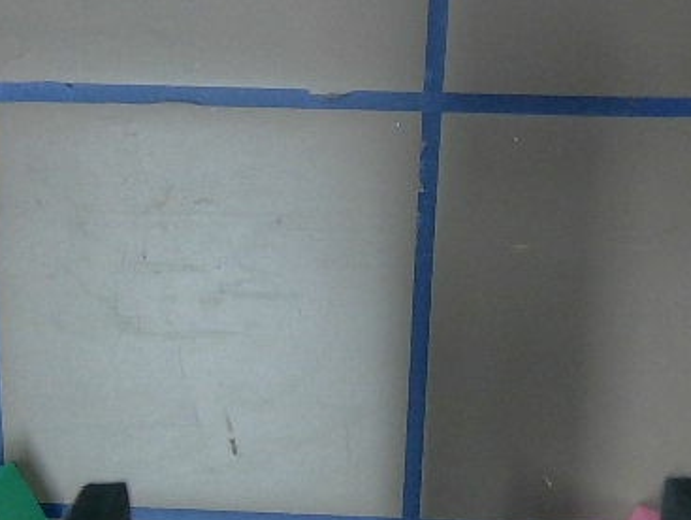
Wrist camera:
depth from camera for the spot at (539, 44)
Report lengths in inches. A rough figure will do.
Around 18 inches.
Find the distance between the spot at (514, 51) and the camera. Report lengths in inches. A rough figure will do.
The depth is 18 inches.
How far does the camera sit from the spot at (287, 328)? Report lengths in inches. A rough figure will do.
19 inches, roughly.
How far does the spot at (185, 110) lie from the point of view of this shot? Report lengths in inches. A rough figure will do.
Somewhere near 18 inches.
